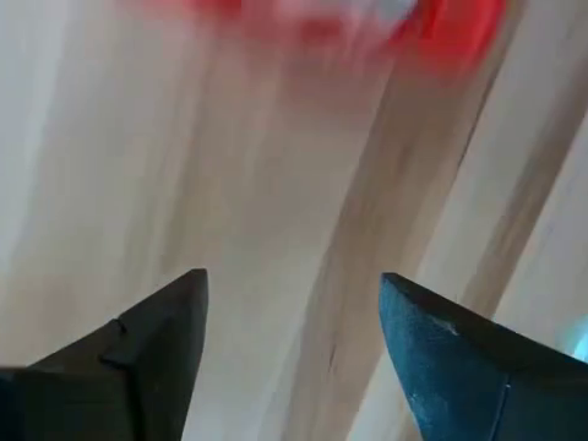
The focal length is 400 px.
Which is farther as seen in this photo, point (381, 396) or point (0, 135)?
point (381, 396)

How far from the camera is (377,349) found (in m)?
0.19

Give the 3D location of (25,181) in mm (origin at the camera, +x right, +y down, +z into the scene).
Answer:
(-116, -17, 161)

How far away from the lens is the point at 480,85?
0.568ft

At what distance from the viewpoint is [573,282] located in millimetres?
195

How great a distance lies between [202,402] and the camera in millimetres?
188

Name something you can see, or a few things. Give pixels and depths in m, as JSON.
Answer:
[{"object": "basket", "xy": [322, 22], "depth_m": 0.161}]

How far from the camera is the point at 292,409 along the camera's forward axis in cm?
19.3

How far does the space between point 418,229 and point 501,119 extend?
5.8cm

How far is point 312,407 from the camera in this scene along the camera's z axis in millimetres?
194

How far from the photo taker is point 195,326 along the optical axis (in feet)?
0.32

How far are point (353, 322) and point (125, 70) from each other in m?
0.15

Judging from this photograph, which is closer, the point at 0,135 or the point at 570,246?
the point at 0,135

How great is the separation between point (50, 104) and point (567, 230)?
0.23 m

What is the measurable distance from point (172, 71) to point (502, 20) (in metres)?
0.14

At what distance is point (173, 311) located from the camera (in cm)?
7.9

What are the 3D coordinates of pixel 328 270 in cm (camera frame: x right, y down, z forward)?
(1.5, 2.3, 18.2)

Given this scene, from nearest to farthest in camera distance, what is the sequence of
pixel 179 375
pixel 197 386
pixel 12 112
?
pixel 179 375 < pixel 12 112 < pixel 197 386
